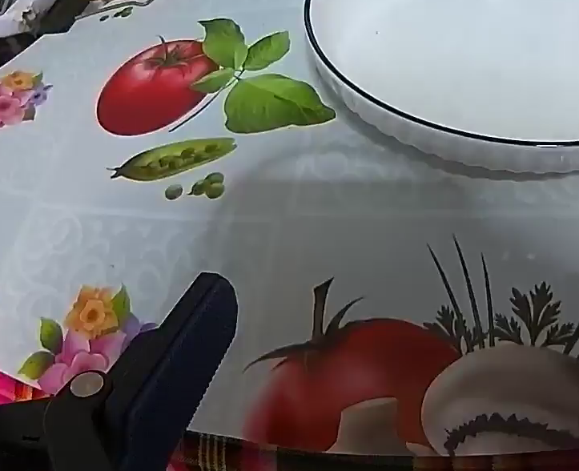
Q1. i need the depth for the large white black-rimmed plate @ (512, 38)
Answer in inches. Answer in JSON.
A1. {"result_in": 7.2}

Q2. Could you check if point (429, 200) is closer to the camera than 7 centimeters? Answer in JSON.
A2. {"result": false}

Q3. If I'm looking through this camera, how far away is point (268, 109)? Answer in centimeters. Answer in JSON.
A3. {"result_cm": 20.1}

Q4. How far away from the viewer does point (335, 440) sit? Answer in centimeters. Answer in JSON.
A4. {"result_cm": 12.4}

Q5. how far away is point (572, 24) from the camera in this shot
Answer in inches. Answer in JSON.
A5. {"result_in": 7.0}

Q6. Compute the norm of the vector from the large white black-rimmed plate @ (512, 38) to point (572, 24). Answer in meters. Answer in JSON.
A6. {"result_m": 0.031}

